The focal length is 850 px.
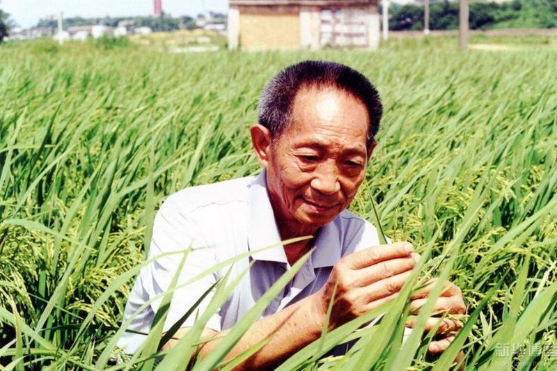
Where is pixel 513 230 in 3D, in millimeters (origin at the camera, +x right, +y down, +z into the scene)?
(447, 85, 1618)

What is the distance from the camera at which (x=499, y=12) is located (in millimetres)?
50438

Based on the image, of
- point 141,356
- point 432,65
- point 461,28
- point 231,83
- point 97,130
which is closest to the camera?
point 141,356

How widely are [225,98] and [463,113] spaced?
54.4 inches

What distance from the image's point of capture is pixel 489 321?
66.8 inches

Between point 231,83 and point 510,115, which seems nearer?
point 510,115

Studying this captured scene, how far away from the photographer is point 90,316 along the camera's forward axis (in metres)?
1.19

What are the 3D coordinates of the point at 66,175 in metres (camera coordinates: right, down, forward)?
(-0.58, -0.03, 2.34)

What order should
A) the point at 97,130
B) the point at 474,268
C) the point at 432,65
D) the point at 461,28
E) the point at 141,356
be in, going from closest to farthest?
the point at 141,356 < the point at 474,268 < the point at 97,130 < the point at 432,65 < the point at 461,28

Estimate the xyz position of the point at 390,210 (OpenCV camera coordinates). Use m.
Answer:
(0.28, 0.06, 2.09)

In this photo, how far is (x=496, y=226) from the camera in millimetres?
2004

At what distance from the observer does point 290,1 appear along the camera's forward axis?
2211cm

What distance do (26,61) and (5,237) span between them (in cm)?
578

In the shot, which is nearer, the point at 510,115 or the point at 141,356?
the point at 141,356

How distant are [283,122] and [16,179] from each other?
897 mm

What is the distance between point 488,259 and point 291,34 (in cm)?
2099

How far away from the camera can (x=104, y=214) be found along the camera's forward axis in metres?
1.71

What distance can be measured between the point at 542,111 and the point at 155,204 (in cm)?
174

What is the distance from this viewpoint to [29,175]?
227 cm

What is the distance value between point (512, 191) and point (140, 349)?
1.28m

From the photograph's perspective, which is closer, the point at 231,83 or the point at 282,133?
the point at 282,133

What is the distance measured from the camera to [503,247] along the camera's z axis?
6.02ft

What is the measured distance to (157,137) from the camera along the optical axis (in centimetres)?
250
